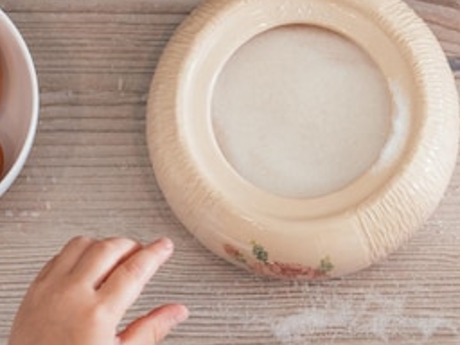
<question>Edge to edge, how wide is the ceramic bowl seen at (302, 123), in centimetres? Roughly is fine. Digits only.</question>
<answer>14</answer>
